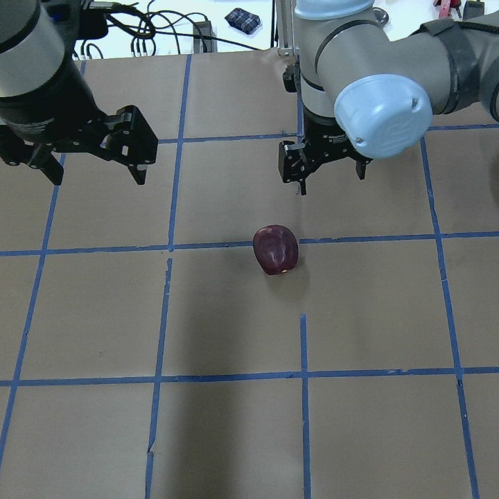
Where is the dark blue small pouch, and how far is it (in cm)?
(243, 21), 120.9 cm
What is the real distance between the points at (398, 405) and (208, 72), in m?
0.786
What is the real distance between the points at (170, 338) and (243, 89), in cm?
54.9
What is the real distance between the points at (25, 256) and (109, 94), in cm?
39.2
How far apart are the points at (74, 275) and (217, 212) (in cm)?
28.3
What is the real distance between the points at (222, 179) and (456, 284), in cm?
47.8
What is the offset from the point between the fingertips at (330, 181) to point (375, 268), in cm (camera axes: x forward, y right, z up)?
12.2, 9.0, -13.6
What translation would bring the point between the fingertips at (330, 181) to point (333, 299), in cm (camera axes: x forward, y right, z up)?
10.1, 1.3, -18.8
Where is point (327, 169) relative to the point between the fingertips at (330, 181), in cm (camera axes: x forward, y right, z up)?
20.9, 1.0, 5.3
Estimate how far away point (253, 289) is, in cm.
85.1
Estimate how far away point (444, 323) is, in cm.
80.7
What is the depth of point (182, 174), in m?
0.957
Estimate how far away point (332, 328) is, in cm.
81.6
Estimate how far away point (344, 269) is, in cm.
85.9
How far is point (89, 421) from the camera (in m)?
0.773
